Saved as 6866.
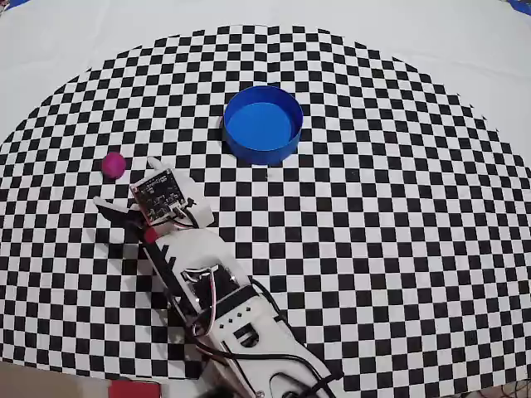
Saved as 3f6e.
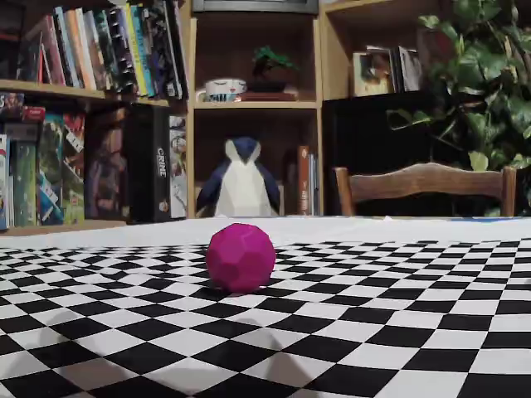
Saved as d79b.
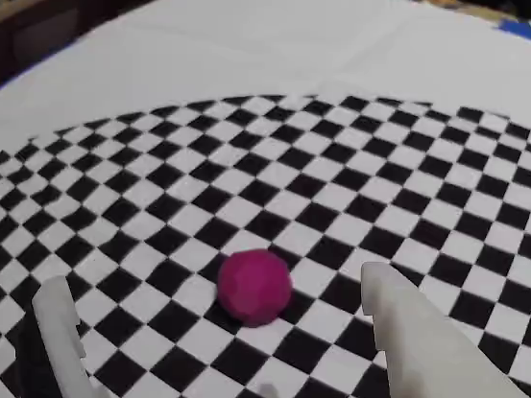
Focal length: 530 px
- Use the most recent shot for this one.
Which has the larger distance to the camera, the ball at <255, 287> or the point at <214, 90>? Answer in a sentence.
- Between the ball at <255, 287> and the point at <214, 90>, the one lying at greater depth is the point at <214, 90>.
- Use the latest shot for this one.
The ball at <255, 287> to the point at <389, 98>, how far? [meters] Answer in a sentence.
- The distance separating the ball at <255, 287> and the point at <389, 98> is roughly 0.229 m.
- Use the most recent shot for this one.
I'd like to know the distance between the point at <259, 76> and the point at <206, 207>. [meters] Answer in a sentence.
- The actual distance between the point at <259, 76> and the point at <206, 207> is close to 0.163 m.
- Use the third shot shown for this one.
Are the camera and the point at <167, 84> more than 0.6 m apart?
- No.
